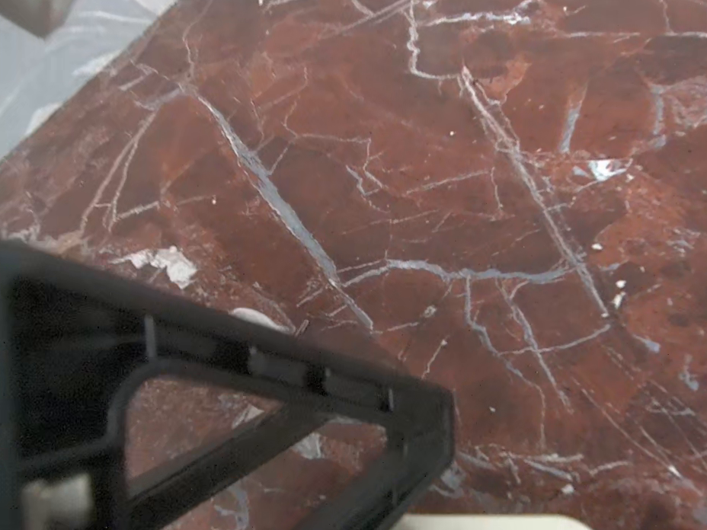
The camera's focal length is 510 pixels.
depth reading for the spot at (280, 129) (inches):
10.8
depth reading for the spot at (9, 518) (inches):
1.9
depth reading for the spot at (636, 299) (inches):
5.9
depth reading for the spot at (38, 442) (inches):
2.0
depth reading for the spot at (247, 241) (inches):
9.2
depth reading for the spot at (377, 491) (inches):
3.4
